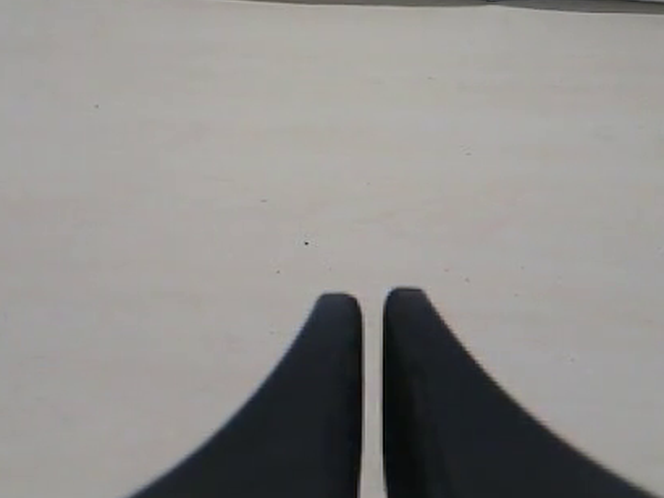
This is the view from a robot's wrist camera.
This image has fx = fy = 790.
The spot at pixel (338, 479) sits 70 mm from the camera.
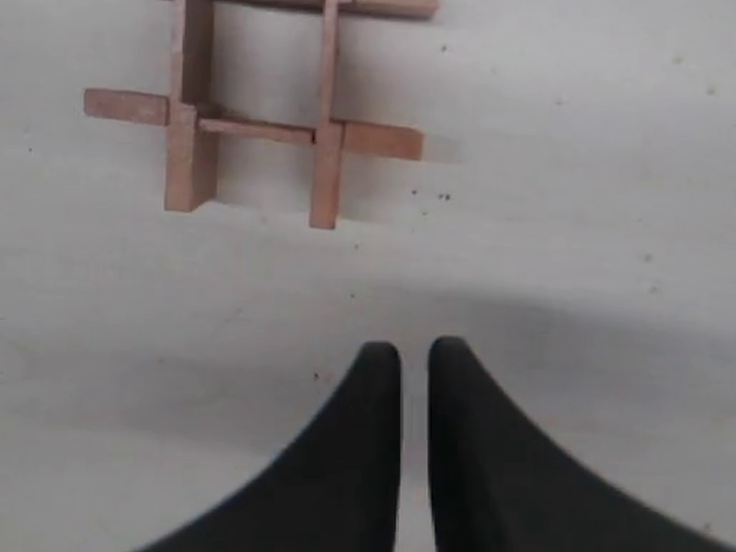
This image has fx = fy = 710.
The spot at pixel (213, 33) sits 172 mm from the camera.
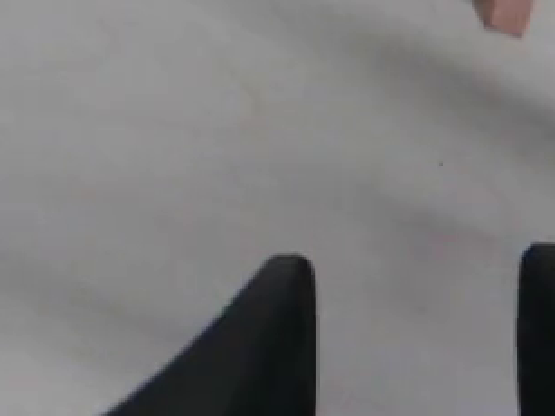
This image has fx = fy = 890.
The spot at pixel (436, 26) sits 149 mm from the camera.
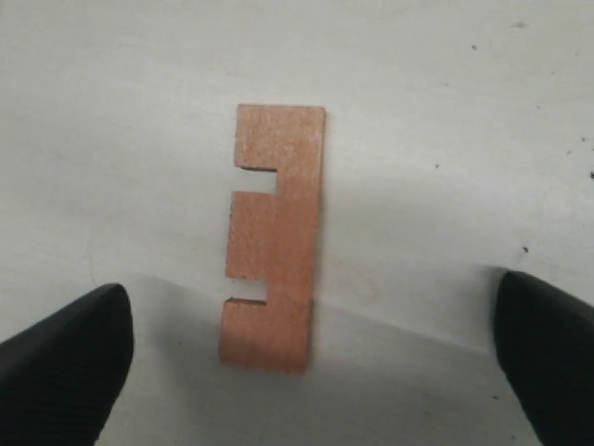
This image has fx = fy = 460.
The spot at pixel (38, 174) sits 147 mm from the camera.
